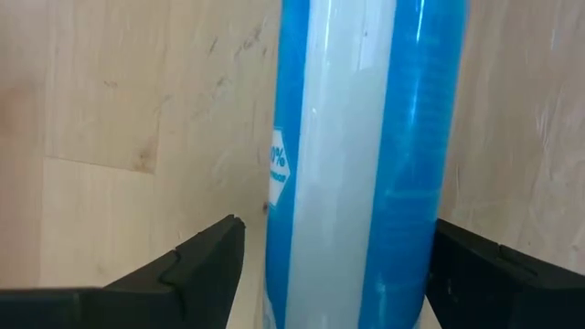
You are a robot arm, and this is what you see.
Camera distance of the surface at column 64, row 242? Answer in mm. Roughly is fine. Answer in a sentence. The surface at column 64, row 242 appears at a camera distance of 122 mm.
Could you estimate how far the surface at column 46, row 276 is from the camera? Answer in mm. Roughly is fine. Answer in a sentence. The depth of the surface at column 46, row 276 is 125 mm.
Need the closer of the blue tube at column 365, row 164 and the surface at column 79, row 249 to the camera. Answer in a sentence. Comparing how far the blue tube at column 365, row 164 and the surface at column 79, row 249 are from the camera, the nearer is the blue tube at column 365, row 164.
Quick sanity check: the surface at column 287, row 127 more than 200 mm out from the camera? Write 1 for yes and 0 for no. 0
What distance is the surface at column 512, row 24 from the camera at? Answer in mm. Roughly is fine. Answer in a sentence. The z-distance from the camera to the surface at column 512, row 24 is 101 mm.
